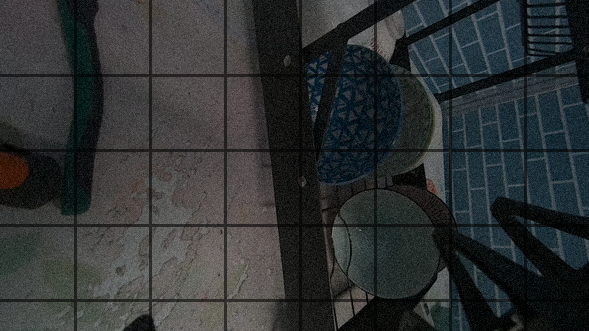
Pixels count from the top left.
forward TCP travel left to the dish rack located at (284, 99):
15.7 centimeters
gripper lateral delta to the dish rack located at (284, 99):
right by 1.1 centimeters
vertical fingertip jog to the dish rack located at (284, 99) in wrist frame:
up by 5.0 centimeters
